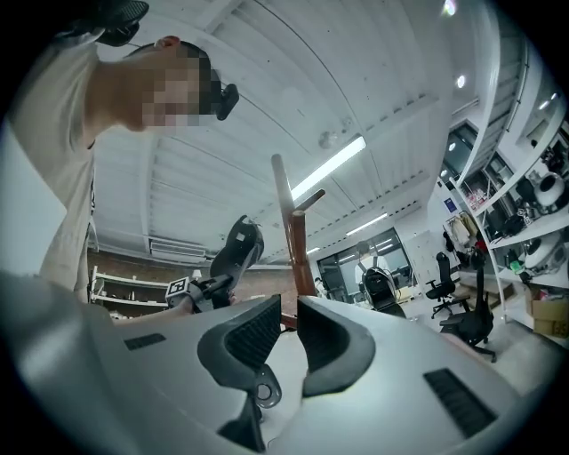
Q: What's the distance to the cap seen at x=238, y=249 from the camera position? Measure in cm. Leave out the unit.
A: 49.2
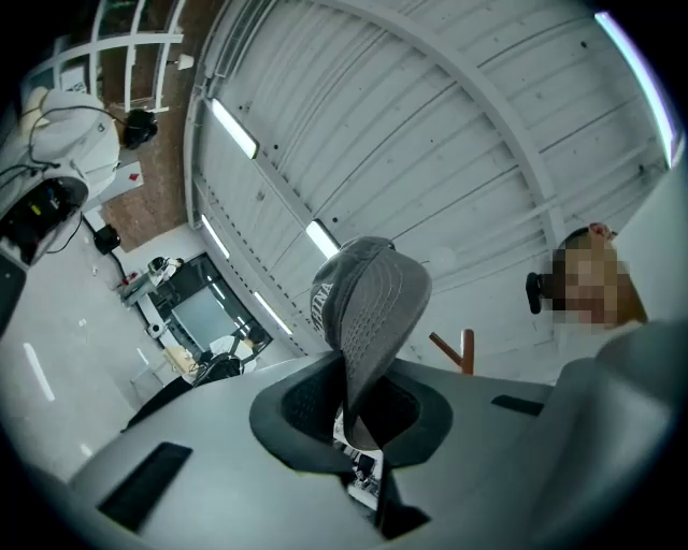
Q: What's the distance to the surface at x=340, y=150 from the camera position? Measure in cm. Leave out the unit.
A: 130.0
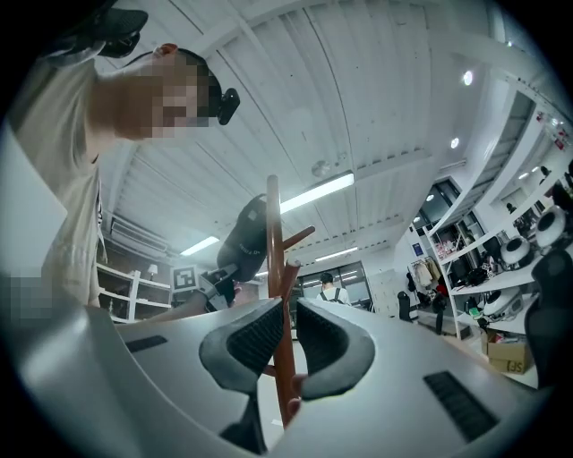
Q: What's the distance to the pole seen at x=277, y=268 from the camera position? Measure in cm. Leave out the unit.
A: 22.2
